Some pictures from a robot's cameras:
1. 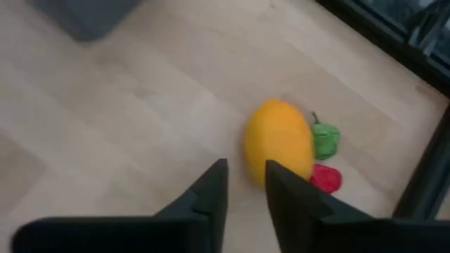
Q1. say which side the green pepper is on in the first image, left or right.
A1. right

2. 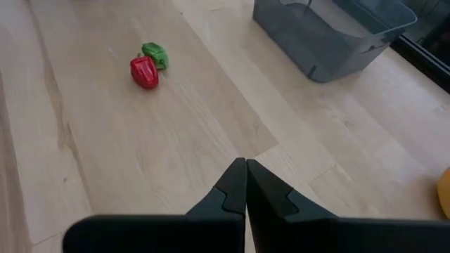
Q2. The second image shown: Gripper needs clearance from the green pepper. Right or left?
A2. right

